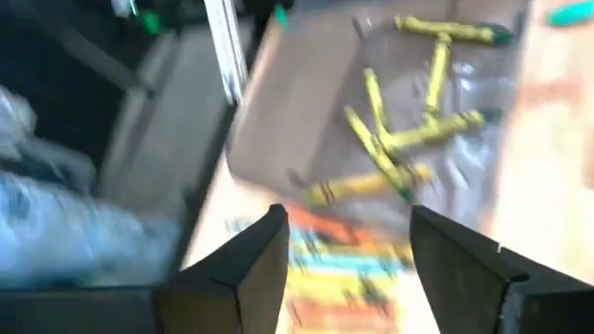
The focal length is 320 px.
Operator: How far forward, along the gripper's axis, is the yellow crayon near 491,34 from the tips of the jaws? No need to be exact. Reply in plain English.
Robot: The fingertips would draw even with the yellow crayon near 491,34 after a forward move of 6 inches.
Operator: From the wrist cam's point of view, where is the yellow crayon near 491,34 relative to the gripper's aim, horizontally and vertically? No need to be exact. Reply in plain English.
Robot: To aim the arm at the yellow crayon near 491,34, jog it 5 inches to the right and 2 inches up.
